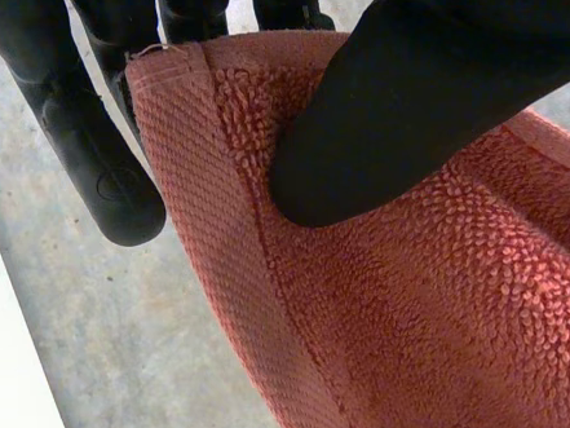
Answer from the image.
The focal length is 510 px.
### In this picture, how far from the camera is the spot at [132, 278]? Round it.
65 cm.

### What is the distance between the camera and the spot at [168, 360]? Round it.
63 cm.

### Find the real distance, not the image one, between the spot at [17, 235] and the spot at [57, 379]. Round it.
20 cm.

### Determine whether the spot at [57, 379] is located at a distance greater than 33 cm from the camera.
Yes.

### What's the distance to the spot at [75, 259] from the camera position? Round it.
66 cm.

